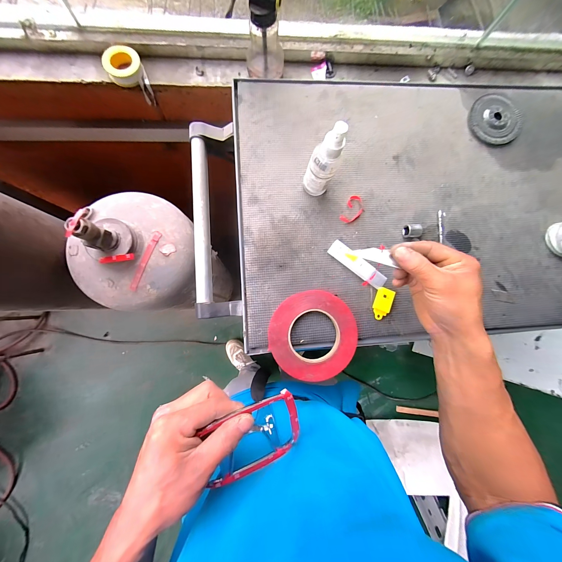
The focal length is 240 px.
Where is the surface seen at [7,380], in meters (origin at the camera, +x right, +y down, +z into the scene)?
(-1.407, 0.512, 1.217)

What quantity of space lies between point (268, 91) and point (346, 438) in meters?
0.572

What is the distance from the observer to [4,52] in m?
0.410

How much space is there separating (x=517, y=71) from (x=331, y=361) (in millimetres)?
714

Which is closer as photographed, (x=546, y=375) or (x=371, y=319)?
(x=371, y=319)

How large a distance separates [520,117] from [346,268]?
0.423 m

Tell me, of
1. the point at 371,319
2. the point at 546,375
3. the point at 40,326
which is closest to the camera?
the point at 371,319

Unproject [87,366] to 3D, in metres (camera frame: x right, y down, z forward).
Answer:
(-1.025, 0.454, 1.253)

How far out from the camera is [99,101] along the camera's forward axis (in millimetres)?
465

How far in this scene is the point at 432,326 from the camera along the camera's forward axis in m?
0.288

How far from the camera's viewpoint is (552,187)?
0.431 meters

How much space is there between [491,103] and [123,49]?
25.62 inches

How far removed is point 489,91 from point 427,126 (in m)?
0.133

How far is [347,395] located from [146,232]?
518 millimetres

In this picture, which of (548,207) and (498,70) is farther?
(498,70)

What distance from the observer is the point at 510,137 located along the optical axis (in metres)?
0.422

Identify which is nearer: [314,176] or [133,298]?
[314,176]

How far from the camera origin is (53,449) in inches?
47.18

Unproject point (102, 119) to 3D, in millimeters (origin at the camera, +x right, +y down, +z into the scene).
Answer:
(-389, -352, 515)

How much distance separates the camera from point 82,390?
4.081 feet

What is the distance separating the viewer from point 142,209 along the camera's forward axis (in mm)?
460

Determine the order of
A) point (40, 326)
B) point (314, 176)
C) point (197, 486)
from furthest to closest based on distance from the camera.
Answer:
point (40, 326) → point (314, 176) → point (197, 486)

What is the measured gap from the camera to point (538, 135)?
0.434 metres
